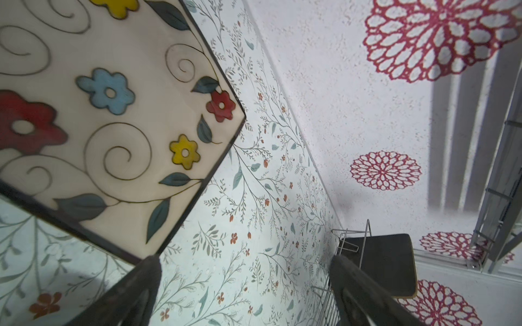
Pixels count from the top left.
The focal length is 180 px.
How far ahead along the tool axis is the flowered squarish plate @ <122, 112> from the TCP? Reply in plain English.
The along-axis distance from the fingertips to the flowered squarish plate @ <122, 112> works out to 9.9 centimetres.

Gripper-frame vertical error to the flowered squarish plate @ <122, 112>? Reply in plain English.
The up/down move of the end effector in its own frame that lines it up with the flowered squarish plate @ <122, 112> is 5.3 centimetres up.

left or right for the flowered squarish plate @ <122, 112>
Reply in plain English.
In the photo, the flowered squarish plate @ <122, 112> is found to the left of the gripper.

